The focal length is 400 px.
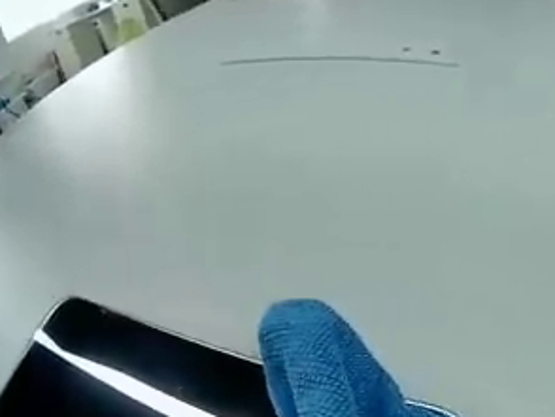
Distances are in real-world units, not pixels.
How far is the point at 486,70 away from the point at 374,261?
0.283 m

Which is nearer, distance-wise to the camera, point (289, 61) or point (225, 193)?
point (225, 193)

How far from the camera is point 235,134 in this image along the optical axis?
32.6cm

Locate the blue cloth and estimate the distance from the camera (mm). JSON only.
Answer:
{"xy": [338, 400], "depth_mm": 100}

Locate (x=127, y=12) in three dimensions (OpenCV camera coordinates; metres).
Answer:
(-1.456, -1.926, 3.313)

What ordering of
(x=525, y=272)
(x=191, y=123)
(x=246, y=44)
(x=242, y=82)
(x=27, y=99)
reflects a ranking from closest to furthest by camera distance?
(x=525, y=272)
(x=191, y=123)
(x=242, y=82)
(x=246, y=44)
(x=27, y=99)

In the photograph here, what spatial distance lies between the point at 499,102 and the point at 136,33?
386.3 centimetres

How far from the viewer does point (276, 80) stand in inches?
16.03

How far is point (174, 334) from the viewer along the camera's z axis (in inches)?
6.88

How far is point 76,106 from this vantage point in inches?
22.16

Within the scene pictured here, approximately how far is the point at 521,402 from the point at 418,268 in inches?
3.14

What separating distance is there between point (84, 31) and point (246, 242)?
4789 millimetres

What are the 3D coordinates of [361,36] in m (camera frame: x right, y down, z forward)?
(0.102, -0.227, 0.478)

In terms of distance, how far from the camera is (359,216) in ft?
0.707

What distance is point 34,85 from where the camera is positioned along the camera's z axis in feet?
12.813

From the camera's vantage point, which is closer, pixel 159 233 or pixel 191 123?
pixel 159 233

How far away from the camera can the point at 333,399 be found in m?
0.101

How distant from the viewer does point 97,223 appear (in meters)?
0.275
